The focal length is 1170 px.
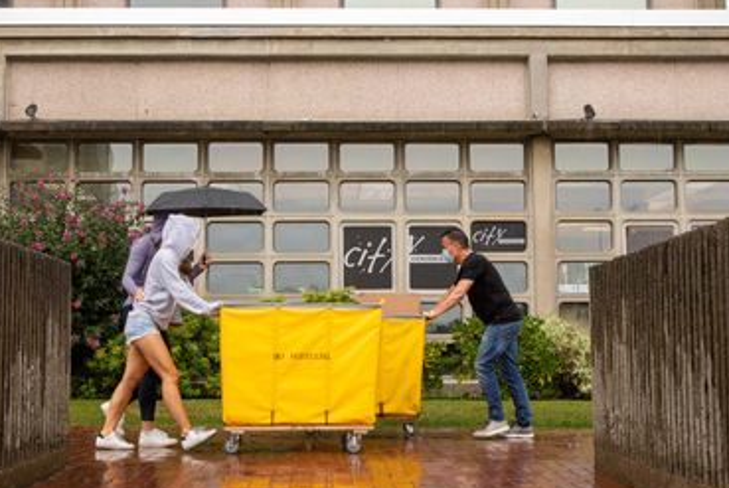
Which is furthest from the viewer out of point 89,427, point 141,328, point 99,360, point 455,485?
point 99,360

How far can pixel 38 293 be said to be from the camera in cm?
874

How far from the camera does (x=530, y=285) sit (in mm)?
18709

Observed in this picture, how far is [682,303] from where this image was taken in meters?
7.57

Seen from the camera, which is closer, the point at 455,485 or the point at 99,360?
the point at 455,485

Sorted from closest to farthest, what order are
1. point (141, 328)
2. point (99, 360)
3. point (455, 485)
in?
point (455, 485)
point (141, 328)
point (99, 360)

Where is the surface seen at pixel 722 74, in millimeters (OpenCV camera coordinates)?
(5792, -2757, 19012)

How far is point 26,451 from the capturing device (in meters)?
8.45

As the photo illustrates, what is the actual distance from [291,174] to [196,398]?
4.08 m

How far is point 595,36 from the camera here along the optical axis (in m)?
18.8

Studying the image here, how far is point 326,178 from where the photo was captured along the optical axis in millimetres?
18577

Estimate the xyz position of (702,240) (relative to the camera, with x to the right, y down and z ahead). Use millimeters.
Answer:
(2079, -26, 7251)

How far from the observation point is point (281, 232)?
1850cm

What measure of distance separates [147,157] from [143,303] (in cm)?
815

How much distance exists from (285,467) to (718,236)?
429 centimetres

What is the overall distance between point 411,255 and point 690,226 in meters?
4.49

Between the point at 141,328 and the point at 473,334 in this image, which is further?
the point at 473,334

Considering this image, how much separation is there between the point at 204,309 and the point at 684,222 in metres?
10.8

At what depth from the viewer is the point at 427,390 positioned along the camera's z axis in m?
17.3

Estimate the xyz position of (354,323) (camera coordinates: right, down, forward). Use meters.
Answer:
(-0.09, 0.71, 10.55)

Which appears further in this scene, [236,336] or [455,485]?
[236,336]

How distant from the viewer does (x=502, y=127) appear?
1828 centimetres

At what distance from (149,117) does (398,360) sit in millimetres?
8247
